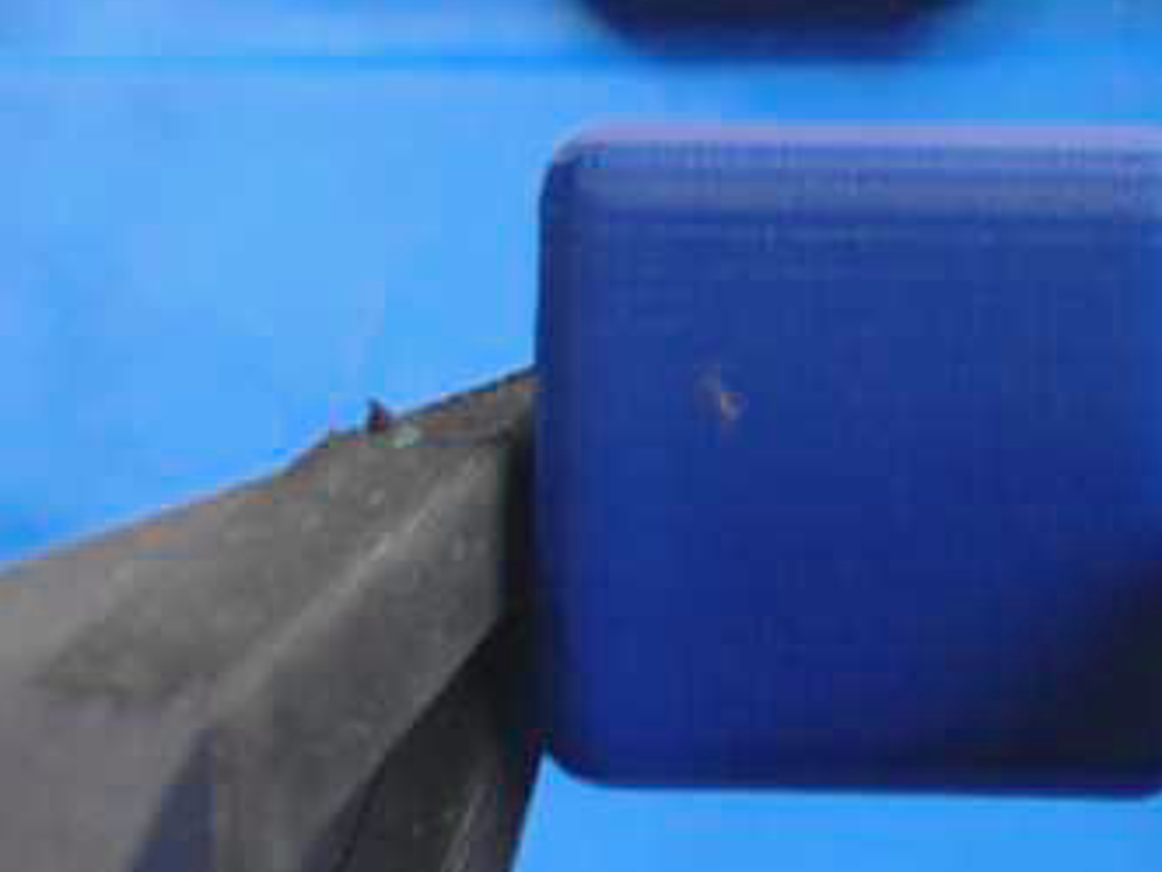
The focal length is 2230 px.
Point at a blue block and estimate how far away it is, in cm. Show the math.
Pixel: (880, 453)
Edge pixels: (869, 790), (879, 132)
Span in the image = sqrt((879 - 869)**2 + (790 - 132)**2) = 658 px
True span ~ 4.1 cm
Depth = focal length * true span / span in the image = 2230 * 4.1 / 658 = 13.9 cm
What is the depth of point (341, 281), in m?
0.551
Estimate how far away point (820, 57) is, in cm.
61.2
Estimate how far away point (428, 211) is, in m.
0.569
